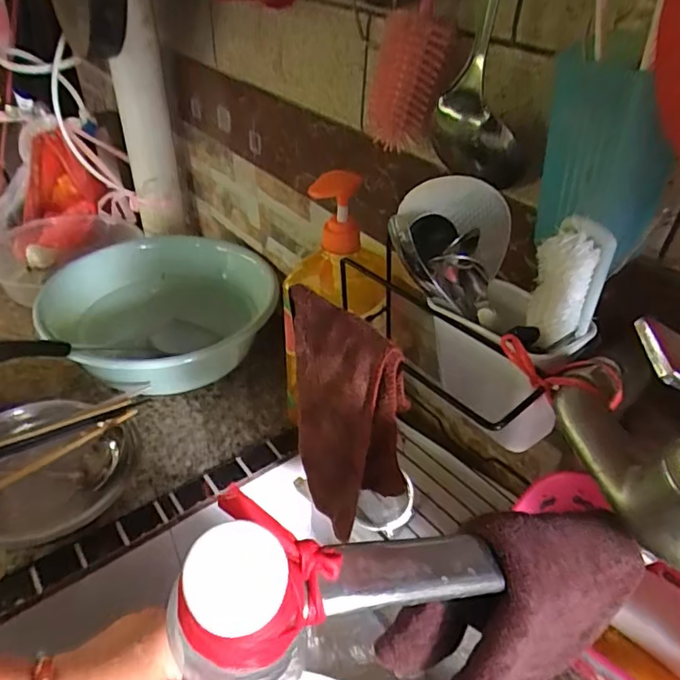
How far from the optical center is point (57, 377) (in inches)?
28.42

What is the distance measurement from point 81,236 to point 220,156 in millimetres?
350

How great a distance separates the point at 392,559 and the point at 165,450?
47.4cm

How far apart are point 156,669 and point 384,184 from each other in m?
0.435

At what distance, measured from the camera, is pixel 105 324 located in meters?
0.801

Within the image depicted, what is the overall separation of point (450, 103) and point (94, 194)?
848 mm

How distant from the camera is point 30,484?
537 mm

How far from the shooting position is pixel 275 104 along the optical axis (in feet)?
2.039

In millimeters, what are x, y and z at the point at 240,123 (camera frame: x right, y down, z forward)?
(-131, -287, 708)

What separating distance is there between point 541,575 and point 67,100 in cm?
105.0

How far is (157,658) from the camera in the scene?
312mm

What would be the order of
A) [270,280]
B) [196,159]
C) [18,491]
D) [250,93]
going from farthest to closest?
[196,159], [270,280], [250,93], [18,491]

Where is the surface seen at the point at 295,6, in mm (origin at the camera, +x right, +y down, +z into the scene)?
(-42, -313, 501)

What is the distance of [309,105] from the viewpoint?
23.09 inches

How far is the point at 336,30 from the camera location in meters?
0.507

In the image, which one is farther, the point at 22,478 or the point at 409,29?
the point at 22,478

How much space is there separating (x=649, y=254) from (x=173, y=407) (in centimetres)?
54.5

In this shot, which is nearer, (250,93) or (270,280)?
(250,93)

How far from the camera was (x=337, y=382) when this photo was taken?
0.387 m

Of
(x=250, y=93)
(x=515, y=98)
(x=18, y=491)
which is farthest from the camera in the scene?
(x=250, y=93)

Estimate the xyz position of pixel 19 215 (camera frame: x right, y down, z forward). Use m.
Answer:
(-0.618, -0.239, 1.029)

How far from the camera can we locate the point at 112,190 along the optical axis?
0.895m

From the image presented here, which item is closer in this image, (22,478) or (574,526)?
(574,526)
